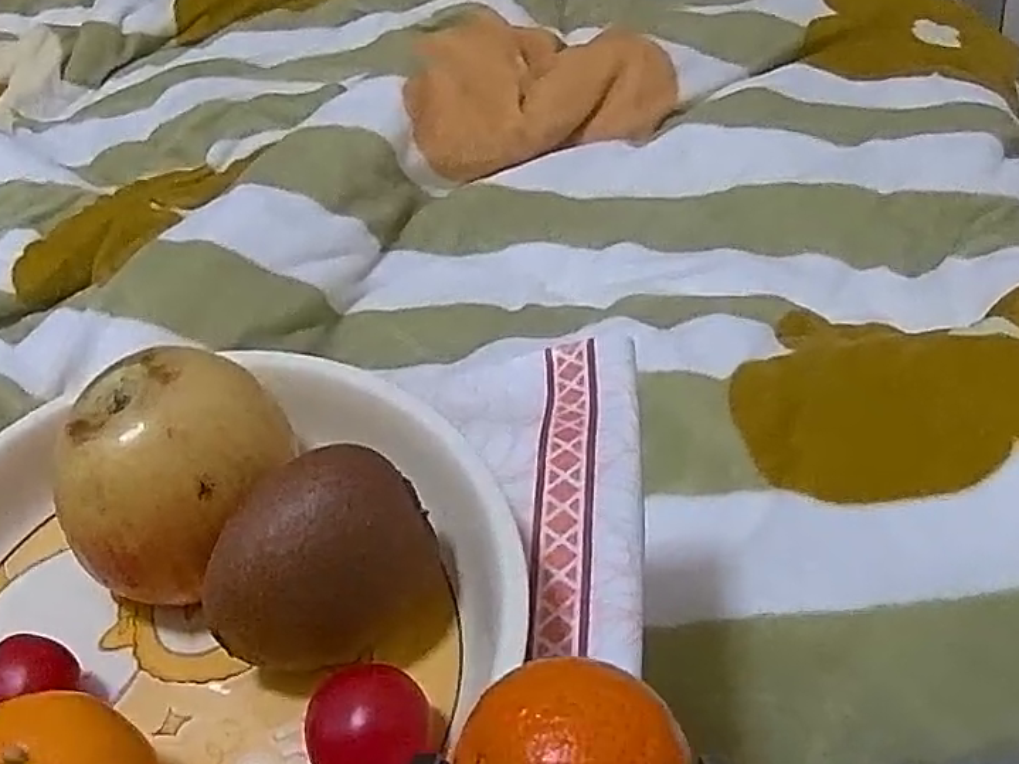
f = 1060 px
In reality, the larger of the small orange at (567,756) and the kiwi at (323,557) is the kiwi.
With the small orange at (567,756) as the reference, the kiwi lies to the left in the picture.
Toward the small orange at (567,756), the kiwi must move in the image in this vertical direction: down.
